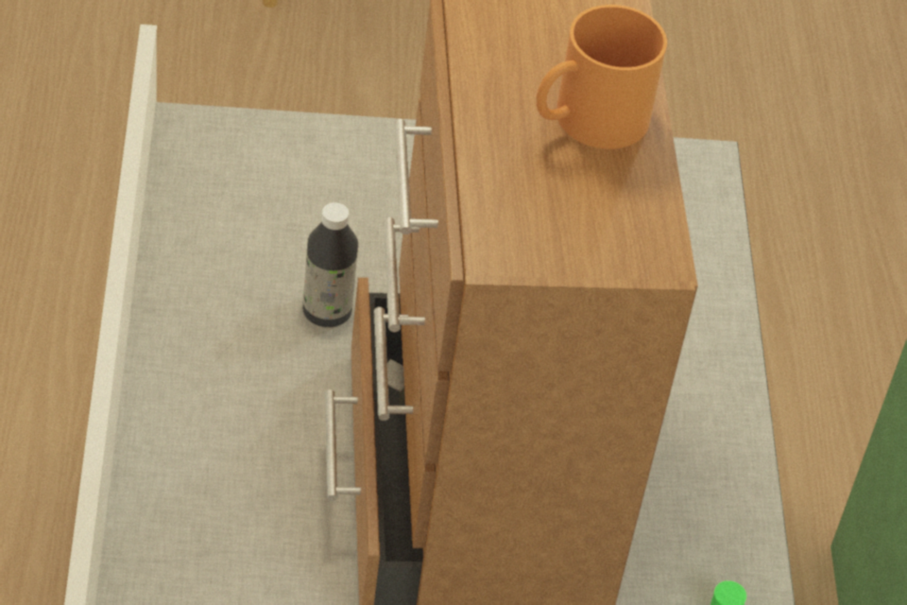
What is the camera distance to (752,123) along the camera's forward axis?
14.308 feet

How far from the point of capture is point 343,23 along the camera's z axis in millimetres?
4439

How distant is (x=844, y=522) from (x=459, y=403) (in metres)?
1.604

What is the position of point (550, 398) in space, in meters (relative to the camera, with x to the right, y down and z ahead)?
(0.090, 0.089, 2.168)

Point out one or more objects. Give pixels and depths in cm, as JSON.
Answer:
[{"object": "mug", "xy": [602, 90], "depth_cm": 212.5}]

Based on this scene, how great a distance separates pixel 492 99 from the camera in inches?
86.91

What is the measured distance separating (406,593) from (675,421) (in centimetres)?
44.8

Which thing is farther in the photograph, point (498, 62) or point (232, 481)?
point (232, 481)

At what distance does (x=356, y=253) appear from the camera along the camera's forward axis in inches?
105.56

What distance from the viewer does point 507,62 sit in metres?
2.245

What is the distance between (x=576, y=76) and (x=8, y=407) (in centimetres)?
184.2

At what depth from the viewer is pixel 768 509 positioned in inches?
103.42

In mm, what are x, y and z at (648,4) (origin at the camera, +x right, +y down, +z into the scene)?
(195, -298, 2324)

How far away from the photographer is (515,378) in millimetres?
2144

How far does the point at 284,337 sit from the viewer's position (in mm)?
2729

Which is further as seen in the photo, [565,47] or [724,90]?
[724,90]

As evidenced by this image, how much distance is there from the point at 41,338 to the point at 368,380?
1.446 meters

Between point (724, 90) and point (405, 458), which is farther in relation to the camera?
point (724, 90)
